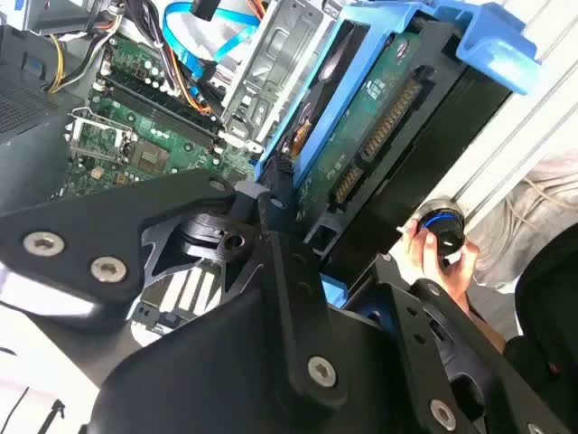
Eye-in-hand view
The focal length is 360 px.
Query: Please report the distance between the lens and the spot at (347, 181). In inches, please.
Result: 4.5
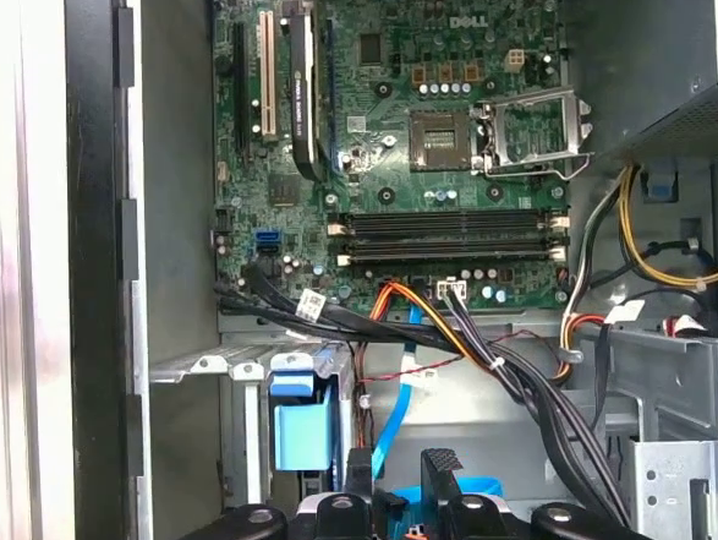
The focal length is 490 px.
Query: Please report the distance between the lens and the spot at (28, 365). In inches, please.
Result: 14.5
